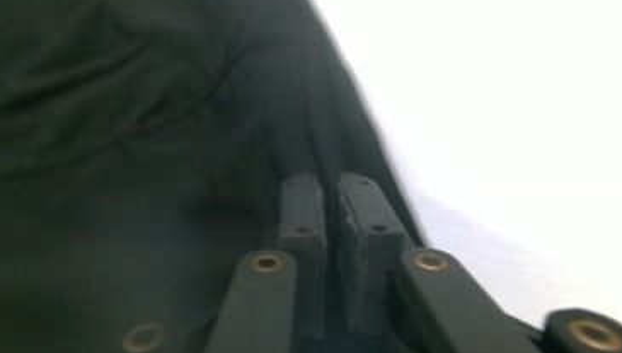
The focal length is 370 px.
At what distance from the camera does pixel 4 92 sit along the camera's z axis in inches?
7.24

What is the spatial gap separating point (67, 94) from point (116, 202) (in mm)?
74

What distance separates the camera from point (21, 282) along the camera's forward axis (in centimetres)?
12.9

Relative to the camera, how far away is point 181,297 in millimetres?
114

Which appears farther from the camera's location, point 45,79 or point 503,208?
point 45,79

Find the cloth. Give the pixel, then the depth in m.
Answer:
[103, 149], 0.164 m

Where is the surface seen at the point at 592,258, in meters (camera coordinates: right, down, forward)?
(0.087, 0.025, 0.118)

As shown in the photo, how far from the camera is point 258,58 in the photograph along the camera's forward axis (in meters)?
0.17

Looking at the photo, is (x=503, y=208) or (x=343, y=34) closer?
(x=503, y=208)

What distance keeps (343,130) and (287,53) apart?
5.1cm

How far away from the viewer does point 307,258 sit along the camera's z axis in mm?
77

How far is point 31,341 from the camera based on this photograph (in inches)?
4.38

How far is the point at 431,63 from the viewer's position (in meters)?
0.17

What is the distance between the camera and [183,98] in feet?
0.56

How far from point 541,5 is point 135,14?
7.78 inches

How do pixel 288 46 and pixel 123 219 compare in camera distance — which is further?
pixel 288 46

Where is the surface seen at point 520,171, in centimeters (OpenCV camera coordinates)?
(7.5, -0.2, 13.7)

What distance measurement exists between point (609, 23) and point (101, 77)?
23.4 centimetres
